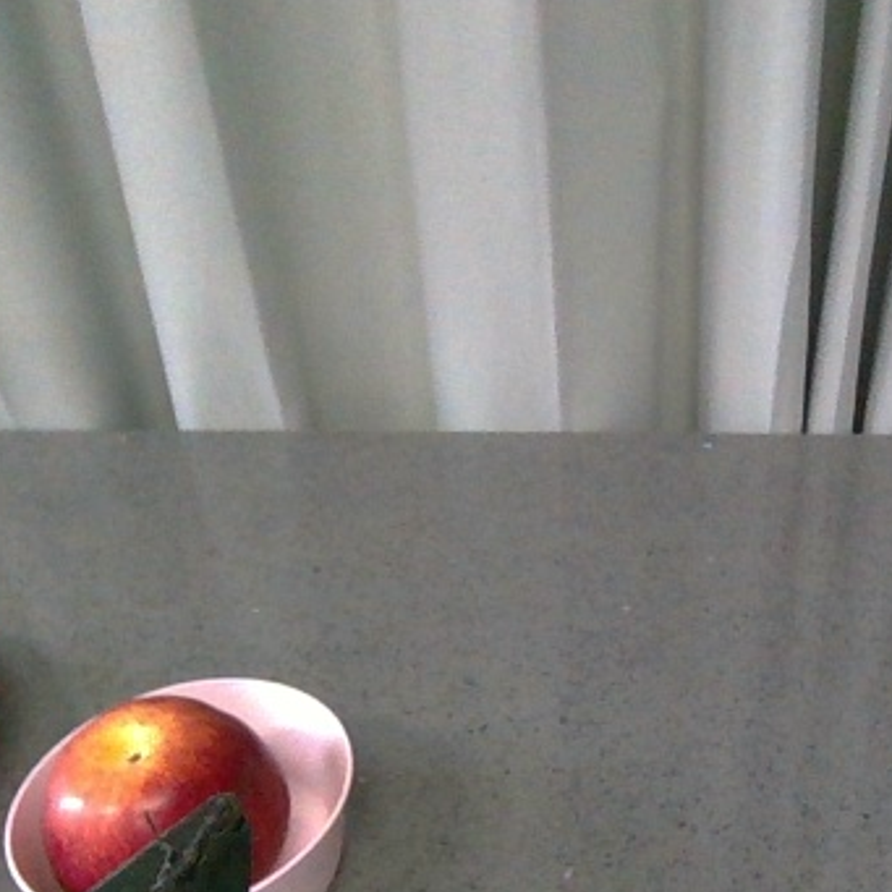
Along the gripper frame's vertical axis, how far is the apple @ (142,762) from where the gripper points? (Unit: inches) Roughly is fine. It's 6 inches down.
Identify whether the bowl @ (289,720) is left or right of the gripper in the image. Left for the bowl @ (289,720).
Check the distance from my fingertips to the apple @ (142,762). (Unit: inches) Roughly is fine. 11 inches, roughly.
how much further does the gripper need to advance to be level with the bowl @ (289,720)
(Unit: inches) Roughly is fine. That'd be 10 inches.
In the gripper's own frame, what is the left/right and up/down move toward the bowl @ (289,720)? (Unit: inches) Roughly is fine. Shift 5 inches left and 7 inches down.
